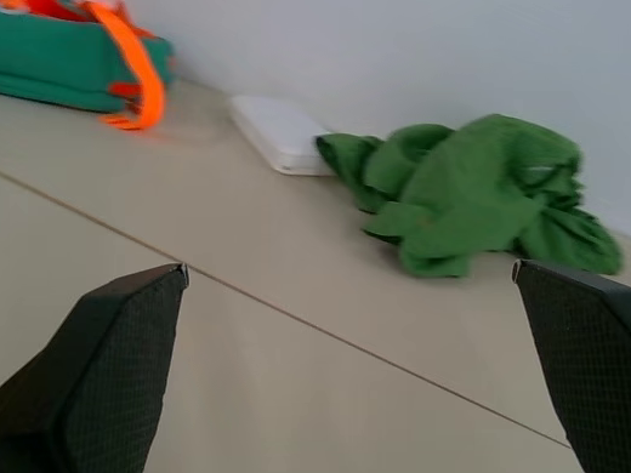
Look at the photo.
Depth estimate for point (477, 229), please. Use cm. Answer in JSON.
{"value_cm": 35.0}

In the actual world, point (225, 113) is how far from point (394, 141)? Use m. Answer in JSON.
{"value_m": 0.272}

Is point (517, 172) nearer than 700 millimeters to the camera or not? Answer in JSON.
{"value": true}

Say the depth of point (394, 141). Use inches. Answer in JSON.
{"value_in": 15.9}

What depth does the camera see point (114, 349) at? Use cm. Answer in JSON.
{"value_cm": 6.8}

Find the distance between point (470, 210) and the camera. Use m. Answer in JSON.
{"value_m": 0.346}

